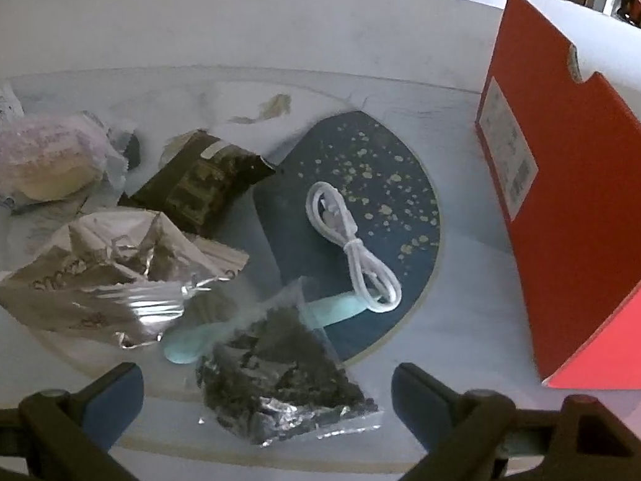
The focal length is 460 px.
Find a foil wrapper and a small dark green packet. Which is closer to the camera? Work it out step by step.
Foil wrapper: pixel (117, 275), depth ≈ 15.5 cm
Small dark green packet: pixel (210, 172), depth ≈ 20.6 cm
Comparison: 15.5 < 20.6
Closer: foil wrapper
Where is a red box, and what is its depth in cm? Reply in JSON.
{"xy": [633, 161], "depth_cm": 11.4}
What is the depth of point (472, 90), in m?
0.320
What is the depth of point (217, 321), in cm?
18.1
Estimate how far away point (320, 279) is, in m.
0.200
